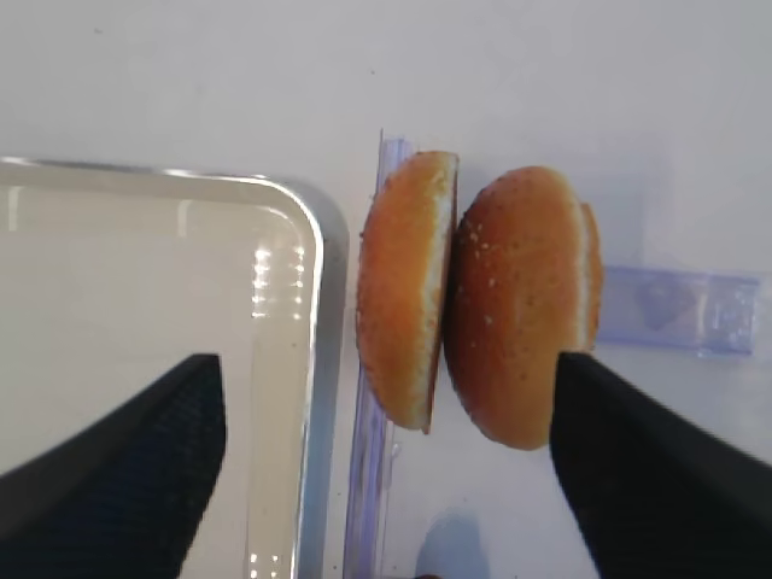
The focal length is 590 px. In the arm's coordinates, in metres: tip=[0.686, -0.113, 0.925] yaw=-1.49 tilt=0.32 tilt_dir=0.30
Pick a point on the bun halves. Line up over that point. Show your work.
Bun halves: pixel (487, 300)
Where the gripper would land: (396, 349)
Offset right in the image ≈ 0.026 m
Offset up in the image ≈ 0.013 m
Image right, in the arm's axes = (cos(yaw), sin(yaw)) = (cos(-1.49), sin(-1.49)) = (0.081, -0.997)
Image up, in the arm's axes = (-sin(yaw), cos(yaw)) = (0.997, 0.081)
Move = offset right × image right + offset up × image up = 0.026 × (0.081, -0.997) + 0.013 × (0.997, 0.081) = (0.015, -0.025) m
New position = tip + move = (0.686, -0.113) + (0.015, -0.025) = (0.701, -0.138) m
Distance to move = √(0.015² + (-0.025)²) = 0.029 m
Already lined up (within 0.02 m)? 0.029 ≥ 0.02, so no
